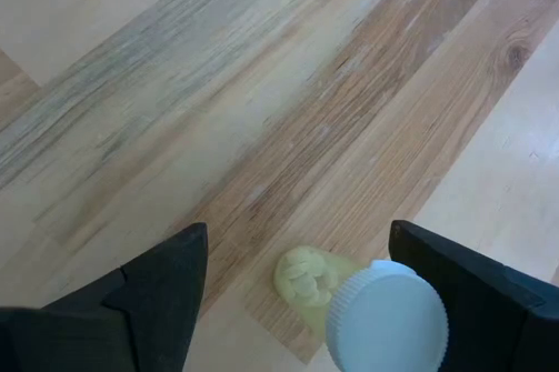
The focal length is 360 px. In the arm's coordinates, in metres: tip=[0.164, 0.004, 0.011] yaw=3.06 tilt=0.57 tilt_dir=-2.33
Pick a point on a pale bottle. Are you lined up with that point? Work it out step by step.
Pale bottle: at (379, 317)
Going straight down, the gripper lands at: (269, 233)
Gap right in the image: about -0.005 m (measured parallel to the ground, though from here the point appears right of the landing spot)
Gap up in the image: about -0.011 m
Image right, in the arm's axes = (cos(yaw), sin(yaw)) = (cos(3.06), sin(3.06)) = (-0.997, 0.082)
Image up, in the arm's axes = (-sin(yaw), cos(yaw)) = (-0.082, -0.997)
Move = gap right * image right + gap up * image up = -0.005 * (-0.997, 0.082) + (-0.011) * (-0.082, -0.997) = (0.006, 0.011) m
New position = tip + move = (0.164, 0.004) + (0.006, 0.011) = (0.170, 0.015) m
Length of the move = sqrt(0.006^2 + 0.011^2) = 0.013 m
Lined up (within 0.02 m)? 0.013 < 0.02, so yes
